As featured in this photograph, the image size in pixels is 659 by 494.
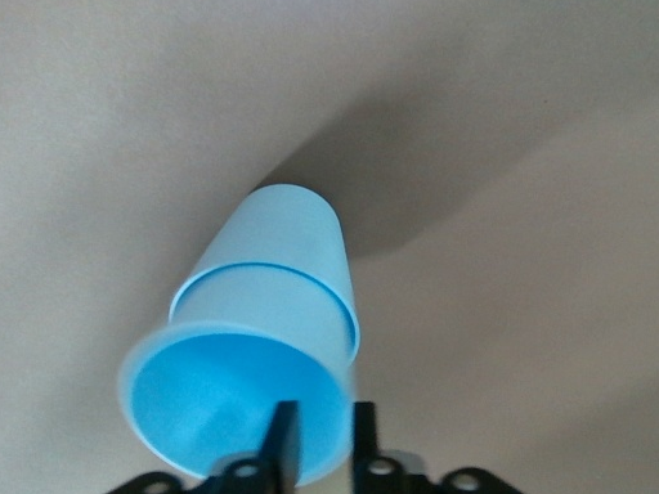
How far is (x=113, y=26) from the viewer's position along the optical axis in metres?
0.221

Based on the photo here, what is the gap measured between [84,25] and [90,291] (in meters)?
0.151

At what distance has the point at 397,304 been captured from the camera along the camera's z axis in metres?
0.297

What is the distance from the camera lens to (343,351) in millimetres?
162

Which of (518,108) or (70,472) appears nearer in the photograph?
(518,108)

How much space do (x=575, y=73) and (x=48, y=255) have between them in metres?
0.291

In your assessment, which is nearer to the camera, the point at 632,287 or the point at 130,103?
the point at 130,103

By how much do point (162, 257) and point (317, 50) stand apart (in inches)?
5.65

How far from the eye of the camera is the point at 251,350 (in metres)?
0.189

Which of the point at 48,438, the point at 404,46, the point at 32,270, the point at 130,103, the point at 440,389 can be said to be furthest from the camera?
the point at 48,438

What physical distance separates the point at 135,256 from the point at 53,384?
0.136 meters

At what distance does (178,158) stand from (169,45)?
54 millimetres

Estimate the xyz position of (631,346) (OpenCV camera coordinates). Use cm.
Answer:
(19.4, 6.4, 30.7)

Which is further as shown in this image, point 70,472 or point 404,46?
point 70,472

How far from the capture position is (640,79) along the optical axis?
21.6 centimetres

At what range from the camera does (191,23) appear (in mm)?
218

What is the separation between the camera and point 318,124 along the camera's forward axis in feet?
0.785

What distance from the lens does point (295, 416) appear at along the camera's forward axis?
0.152 m

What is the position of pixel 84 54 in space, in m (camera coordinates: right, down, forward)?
(-0.110, -0.087, 0.228)

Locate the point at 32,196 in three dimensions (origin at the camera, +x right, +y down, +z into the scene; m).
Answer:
(-0.155, -0.027, 0.267)

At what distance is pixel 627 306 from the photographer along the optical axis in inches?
11.40

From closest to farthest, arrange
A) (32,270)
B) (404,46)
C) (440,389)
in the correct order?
1. (404,46)
2. (32,270)
3. (440,389)

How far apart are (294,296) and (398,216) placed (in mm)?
120
